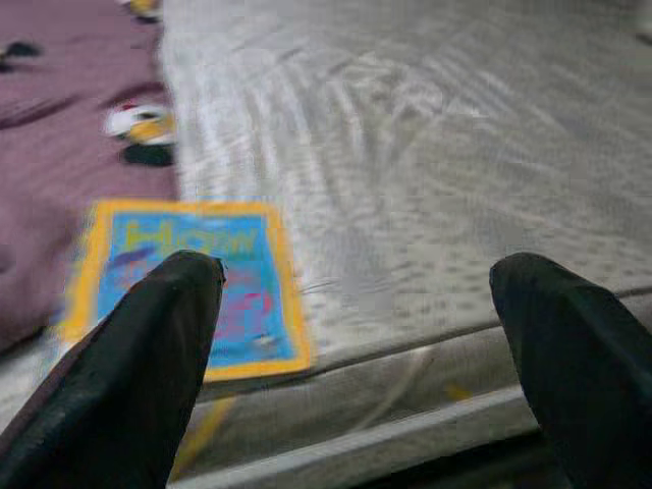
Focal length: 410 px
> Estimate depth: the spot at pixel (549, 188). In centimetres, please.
about 45.5 centimetres
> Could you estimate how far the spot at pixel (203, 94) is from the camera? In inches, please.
about 22.8 inches
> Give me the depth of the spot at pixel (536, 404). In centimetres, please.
about 8.4 centimetres
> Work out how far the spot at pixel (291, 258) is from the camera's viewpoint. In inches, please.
about 14.5 inches
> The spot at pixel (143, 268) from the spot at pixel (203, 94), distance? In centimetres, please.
about 34.4 centimetres
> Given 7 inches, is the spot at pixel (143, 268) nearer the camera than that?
no
